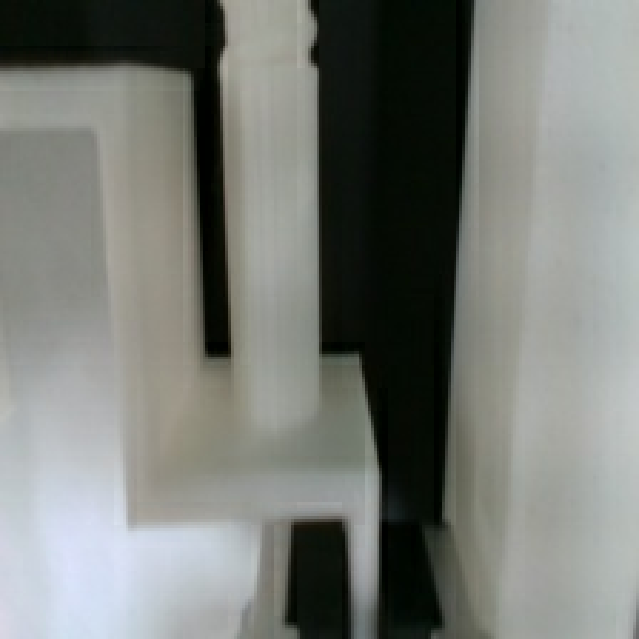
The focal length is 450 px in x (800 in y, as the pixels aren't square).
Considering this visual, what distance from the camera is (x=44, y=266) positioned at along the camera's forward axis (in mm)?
81

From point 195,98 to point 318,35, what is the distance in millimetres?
22

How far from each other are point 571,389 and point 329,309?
0.039 metres

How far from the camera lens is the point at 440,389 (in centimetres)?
8.3

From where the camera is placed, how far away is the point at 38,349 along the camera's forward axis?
8.3 cm

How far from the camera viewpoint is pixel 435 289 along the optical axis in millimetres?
81

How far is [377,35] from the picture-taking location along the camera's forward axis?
0.267 feet

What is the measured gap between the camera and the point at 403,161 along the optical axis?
0.258 feet

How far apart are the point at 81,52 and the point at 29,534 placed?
0.174 ft

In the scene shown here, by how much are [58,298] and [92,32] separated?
1.07 inches

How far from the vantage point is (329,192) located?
0.260 feet

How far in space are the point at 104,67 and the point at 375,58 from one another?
0.046m

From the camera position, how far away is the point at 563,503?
0.213 ft

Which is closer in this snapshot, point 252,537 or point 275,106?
point 275,106

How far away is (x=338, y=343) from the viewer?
0.270ft

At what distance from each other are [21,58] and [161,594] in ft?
0.197

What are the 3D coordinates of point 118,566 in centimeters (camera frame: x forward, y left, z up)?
(8.9, 4.0, -2.8)

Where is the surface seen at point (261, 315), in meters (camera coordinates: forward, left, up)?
(0.069, 0.010, 0.000)

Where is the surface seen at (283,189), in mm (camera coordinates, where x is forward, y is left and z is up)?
(67, 6, 10)
